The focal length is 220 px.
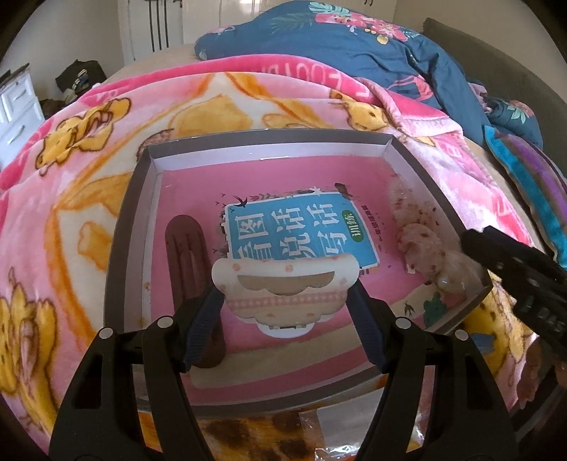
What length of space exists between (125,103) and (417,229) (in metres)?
0.506

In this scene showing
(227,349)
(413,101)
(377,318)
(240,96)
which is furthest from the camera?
(413,101)

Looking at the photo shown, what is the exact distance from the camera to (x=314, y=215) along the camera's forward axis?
194 mm

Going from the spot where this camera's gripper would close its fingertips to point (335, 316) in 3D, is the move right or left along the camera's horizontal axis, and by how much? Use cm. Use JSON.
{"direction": "right", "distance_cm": 3.8}

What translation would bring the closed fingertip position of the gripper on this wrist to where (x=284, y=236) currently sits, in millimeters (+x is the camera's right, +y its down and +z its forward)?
(1, -26, 48)

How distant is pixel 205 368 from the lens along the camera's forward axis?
11.4 centimetres

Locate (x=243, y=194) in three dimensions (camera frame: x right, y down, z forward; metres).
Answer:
(-0.038, -0.030, 0.204)

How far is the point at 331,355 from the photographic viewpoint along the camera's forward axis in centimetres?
12.8

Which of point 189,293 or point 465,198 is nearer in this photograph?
point 189,293

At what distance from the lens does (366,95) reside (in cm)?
34.6

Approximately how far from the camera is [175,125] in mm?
266

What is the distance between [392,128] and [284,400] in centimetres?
38.2

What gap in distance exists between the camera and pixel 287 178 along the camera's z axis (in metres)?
0.222

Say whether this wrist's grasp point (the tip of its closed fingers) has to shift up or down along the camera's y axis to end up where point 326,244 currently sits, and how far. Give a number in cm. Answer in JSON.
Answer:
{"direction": "up", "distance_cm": 2.0}

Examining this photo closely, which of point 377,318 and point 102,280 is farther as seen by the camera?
point 102,280

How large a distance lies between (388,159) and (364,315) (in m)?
0.245

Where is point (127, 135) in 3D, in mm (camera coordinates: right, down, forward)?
(-236, -136, 248)

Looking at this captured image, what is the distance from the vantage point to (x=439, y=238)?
18.1 centimetres

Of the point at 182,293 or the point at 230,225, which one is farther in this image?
the point at 230,225

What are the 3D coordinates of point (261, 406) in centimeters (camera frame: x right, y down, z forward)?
(-1.1, 9.3, 8.3)

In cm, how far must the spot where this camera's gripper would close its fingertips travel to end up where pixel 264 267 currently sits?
3.0

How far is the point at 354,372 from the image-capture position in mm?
121

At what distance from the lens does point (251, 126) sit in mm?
276

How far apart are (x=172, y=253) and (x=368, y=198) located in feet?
0.639

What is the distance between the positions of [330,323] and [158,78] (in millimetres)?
545

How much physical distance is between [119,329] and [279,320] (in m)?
0.103

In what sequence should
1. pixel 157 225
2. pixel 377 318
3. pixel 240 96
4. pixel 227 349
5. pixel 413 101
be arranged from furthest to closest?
pixel 413 101 → pixel 240 96 → pixel 157 225 → pixel 227 349 → pixel 377 318
